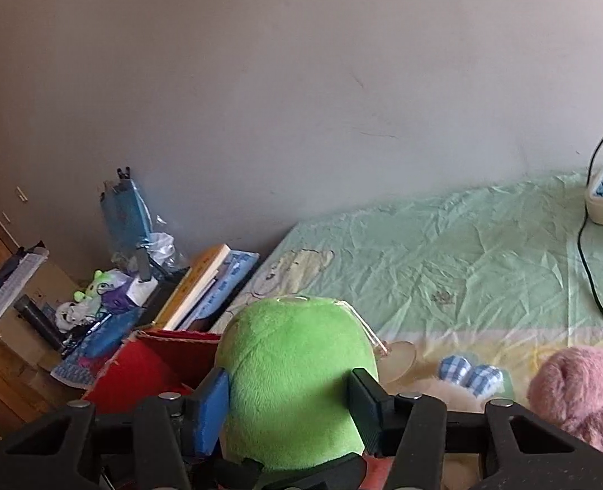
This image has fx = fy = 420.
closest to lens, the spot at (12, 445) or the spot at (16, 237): the spot at (12, 445)
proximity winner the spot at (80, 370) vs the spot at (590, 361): the spot at (590, 361)
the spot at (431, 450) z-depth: 68 millimetres
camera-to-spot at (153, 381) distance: 500 millimetres
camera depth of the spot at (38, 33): 858 millimetres
